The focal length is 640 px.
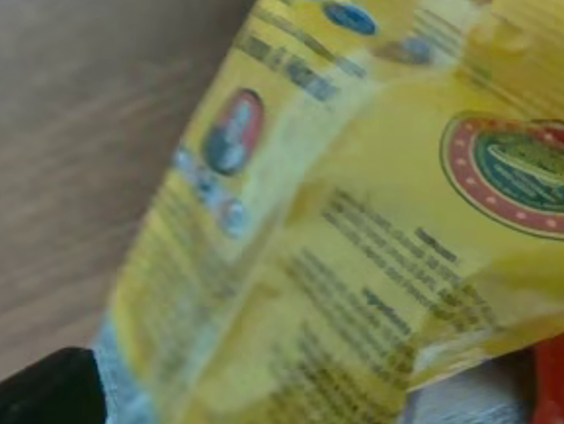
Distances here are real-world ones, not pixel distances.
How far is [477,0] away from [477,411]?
8.7 centimetres

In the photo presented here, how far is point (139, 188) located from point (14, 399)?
3.71 inches

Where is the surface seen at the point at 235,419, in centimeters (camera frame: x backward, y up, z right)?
(-10.2, -3.1, -0.7)

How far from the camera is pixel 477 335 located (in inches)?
3.14

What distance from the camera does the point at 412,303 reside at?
8.1 centimetres

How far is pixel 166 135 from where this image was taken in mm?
169

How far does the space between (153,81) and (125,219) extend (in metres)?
0.037

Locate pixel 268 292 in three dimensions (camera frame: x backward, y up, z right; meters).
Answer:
(-0.102, -0.012, -0.002)

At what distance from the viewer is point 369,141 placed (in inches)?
3.81

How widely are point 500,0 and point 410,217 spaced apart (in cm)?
4.4

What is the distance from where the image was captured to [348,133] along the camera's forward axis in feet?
0.329

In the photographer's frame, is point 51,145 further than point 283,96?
Yes

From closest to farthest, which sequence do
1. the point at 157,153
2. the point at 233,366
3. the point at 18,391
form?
the point at 18,391
the point at 233,366
the point at 157,153

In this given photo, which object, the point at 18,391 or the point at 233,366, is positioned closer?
the point at 18,391

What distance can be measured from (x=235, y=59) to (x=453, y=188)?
6.7cm

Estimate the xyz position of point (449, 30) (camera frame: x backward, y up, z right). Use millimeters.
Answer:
(-109, 32, 30)

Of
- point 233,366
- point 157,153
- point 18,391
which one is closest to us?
point 18,391

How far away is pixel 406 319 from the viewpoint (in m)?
0.081

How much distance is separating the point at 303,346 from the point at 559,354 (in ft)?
0.157

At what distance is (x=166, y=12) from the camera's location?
0.556 ft

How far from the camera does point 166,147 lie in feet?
0.553

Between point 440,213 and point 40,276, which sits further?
point 40,276

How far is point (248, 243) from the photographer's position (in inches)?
4.31
